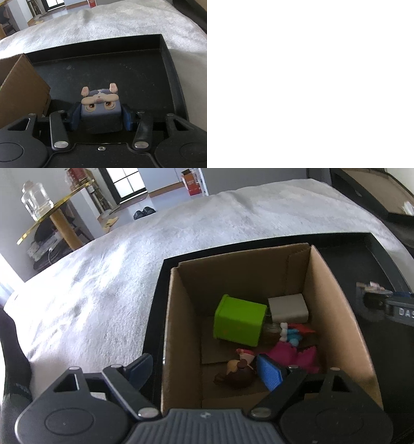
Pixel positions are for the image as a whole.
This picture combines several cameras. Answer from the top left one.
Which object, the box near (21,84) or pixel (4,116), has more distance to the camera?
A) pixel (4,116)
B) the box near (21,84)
B)
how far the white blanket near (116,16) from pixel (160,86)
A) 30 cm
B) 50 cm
A)
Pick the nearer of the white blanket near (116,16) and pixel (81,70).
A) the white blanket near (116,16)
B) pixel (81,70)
B)
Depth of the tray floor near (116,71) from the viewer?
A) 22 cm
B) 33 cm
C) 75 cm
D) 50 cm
A)
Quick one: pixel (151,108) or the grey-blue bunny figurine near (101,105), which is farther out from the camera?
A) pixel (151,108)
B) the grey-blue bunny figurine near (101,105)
A)
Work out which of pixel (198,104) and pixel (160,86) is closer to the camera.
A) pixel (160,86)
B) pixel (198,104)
B)
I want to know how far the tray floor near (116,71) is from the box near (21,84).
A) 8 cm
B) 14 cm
B)
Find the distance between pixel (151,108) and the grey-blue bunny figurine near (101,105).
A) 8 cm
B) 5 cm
A)
